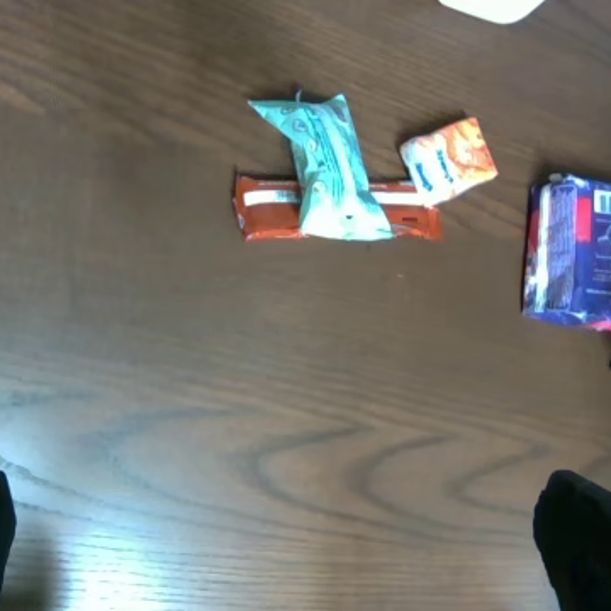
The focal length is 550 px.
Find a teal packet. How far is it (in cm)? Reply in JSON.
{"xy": [343, 214], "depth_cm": 37.8}
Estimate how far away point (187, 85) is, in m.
0.40
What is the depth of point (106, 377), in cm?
38.7
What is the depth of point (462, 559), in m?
0.49
